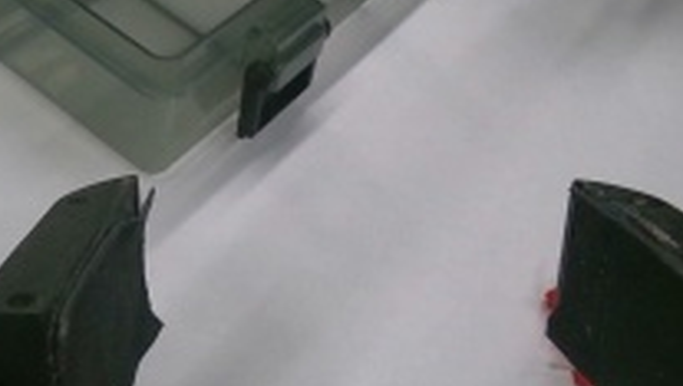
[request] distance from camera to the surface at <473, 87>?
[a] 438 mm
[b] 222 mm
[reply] b
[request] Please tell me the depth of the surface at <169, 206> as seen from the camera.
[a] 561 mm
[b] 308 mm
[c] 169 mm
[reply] c
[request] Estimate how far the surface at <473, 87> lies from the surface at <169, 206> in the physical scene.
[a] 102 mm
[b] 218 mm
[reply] a
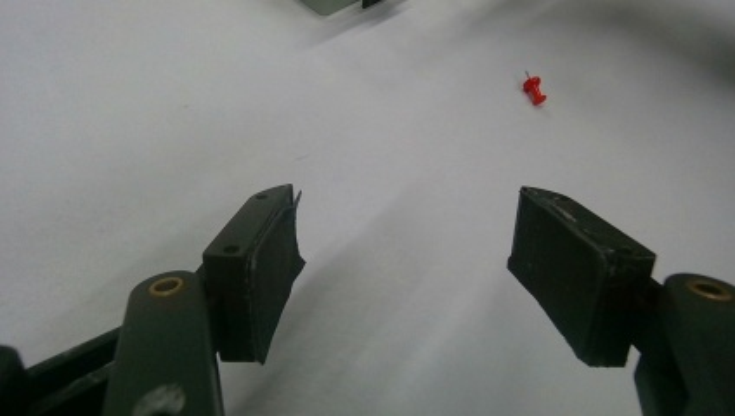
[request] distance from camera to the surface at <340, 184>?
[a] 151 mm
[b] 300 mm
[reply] a
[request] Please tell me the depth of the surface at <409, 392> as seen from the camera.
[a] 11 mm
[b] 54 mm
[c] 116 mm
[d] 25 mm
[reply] c
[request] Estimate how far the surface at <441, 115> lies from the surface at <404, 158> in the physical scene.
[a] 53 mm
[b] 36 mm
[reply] b
